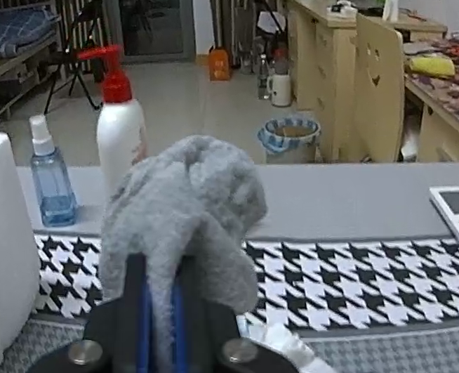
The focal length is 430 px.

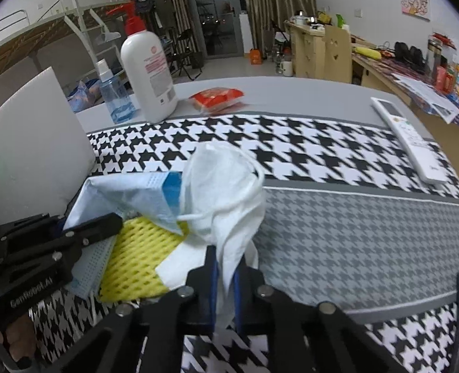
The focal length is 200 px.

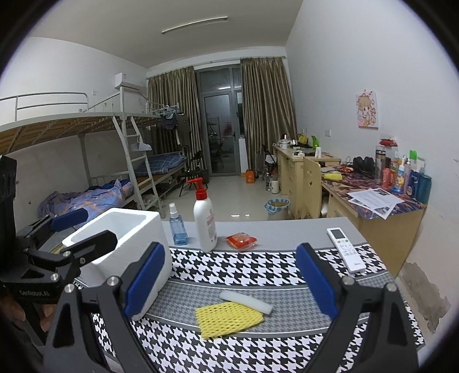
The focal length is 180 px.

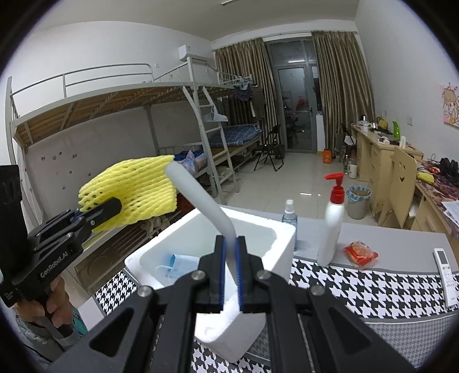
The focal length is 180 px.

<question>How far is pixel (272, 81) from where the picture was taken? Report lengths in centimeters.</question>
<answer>307.5 centimeters</answer>
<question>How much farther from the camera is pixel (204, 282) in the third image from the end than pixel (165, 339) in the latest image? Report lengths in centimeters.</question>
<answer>4.2 centimeters</answer>
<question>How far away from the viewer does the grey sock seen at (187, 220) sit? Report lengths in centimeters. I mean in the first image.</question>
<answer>12.5 centimeters</answer>
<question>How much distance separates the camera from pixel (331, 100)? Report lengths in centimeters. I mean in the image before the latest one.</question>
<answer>160.5 centimeters</answer>
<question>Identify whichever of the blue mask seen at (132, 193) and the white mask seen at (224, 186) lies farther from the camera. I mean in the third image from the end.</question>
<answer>The blue mask</answer>
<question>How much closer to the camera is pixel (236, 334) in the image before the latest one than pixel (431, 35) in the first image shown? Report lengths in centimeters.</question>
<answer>146.2 centimeters</answer>
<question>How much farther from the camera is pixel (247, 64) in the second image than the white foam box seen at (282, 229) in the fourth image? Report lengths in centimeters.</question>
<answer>257.4 centimeters</answer>
